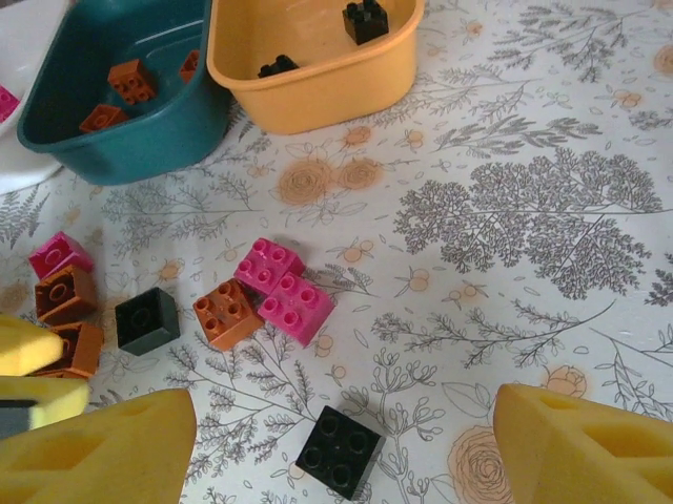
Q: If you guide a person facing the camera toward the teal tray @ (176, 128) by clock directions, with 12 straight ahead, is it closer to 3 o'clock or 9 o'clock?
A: 3 o'clock
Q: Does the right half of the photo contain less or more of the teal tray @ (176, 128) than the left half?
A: less
